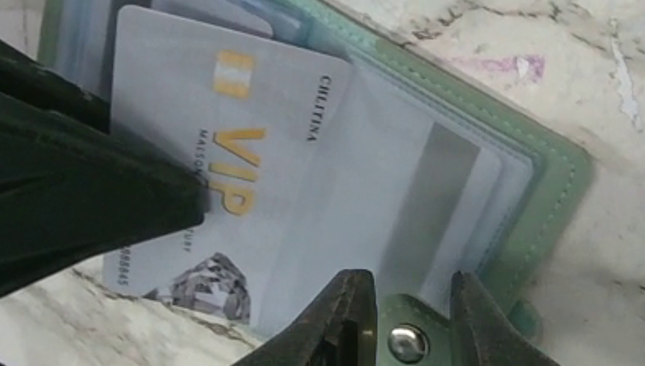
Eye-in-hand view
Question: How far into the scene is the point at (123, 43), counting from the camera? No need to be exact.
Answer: Roughly 184 millimetres.

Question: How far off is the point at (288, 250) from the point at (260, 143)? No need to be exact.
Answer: I get 32 millimetres.

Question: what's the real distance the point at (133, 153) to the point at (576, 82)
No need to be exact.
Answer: Roughly 105 millimetres.

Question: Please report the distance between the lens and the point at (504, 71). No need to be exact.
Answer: The point at (504, 71) sits about 156 millimetres away.

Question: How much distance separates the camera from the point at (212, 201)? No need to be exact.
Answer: About 197 millimetres from the camera.

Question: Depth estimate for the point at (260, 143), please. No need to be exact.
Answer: Approximately 188 millimetres.

